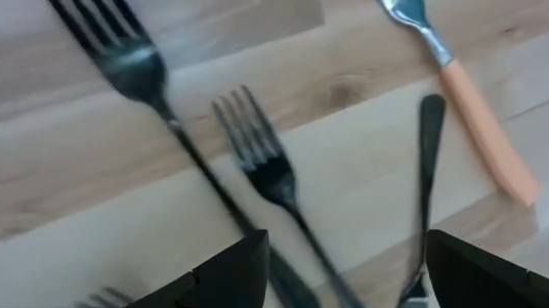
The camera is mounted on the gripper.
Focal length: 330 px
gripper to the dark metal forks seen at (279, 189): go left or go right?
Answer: Left.
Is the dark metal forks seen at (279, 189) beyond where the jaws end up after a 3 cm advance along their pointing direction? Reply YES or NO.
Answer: YES.
